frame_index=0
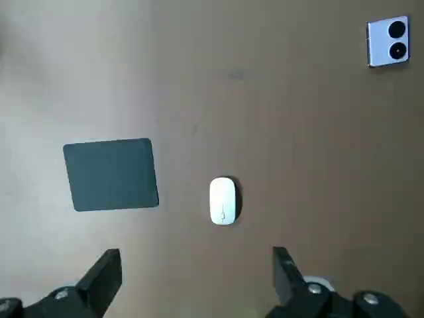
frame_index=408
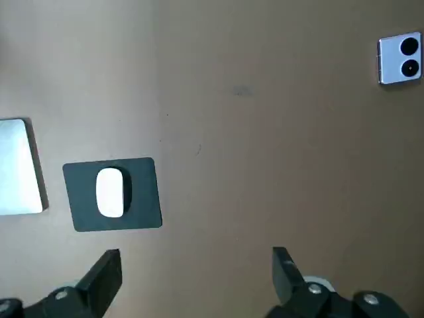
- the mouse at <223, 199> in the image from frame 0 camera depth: 22.8 inches
